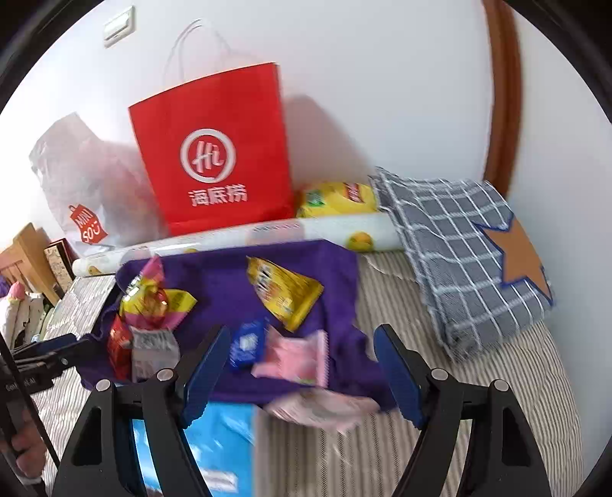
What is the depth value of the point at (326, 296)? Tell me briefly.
10.7 inches from the camera.
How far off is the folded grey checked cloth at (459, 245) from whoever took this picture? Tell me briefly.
Roughly 11.2 inches from the viewpoint.
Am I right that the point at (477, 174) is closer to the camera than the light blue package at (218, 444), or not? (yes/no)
no
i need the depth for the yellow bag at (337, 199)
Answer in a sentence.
The depth is 15.1 inches.
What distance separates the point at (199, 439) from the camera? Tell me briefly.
Around 4.7 inches.
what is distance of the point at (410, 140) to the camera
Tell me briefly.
15.3 inches.
